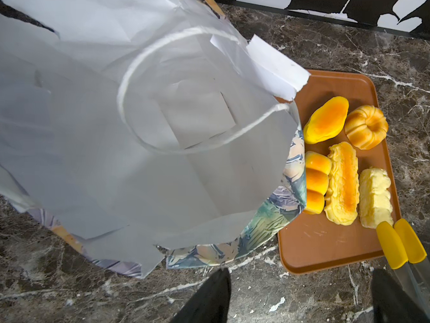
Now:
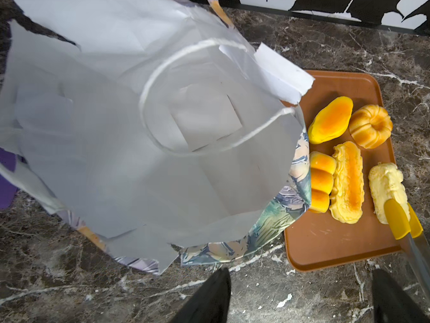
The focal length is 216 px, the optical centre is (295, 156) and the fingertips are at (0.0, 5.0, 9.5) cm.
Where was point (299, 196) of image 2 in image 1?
[293, 197]
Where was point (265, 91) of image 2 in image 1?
[258, 87]
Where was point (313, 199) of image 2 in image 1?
[308, 200]
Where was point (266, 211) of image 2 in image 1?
[259, 212]
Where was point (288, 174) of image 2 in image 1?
[282, 173]
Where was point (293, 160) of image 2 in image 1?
[288, 159]
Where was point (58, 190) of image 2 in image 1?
[31, 188]
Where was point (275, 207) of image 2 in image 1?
[268, 208]
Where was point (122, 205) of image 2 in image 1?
[103, 204]
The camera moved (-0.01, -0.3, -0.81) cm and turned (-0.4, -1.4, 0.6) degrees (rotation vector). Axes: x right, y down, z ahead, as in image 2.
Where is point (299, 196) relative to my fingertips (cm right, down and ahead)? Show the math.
Same point in image 1: (293, 197)
Lens distortion: small
Corrected for the turn = (293, 197) rotated by (0.4, 1.4, -0.6) degrees = (299, 195)
Disparity in y = 195 - 196 = -1 px, too small to triangulate
Depth by eye: about 17.8 cm
Right of the camera: about 0.3 cm
Down from the camera: about 3.1 cm
From the fingertips = (right, down, depth) - fingertips = (0.3, 3.1, 17.8) - (0.0, 5.0, 9.5) = (0.3, -1.9, 8.3) cm
Between the fingers? no
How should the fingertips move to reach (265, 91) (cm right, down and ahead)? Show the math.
Same point in image 1: (258, 87)
Lens distortion: small
Corrected for the turn = (258, 87) rotated by (0.4, 1.4, -0.6) degrees = (263, 86)
Disparity in y = 86 - 91 = -5 px, too small to triangulate
Depth by eye: about 19.9 cm
Right of the camera: about -2.8 cm
Down from the camera: about -5.6 cm
From the fingertips = (right, down, depth) - fingertips = (-2.8, -5.6, 19.9) - (0.0, 5.0, 9.5) = (-2.8, -10.6, 10.4) cm
Between the fingers? no
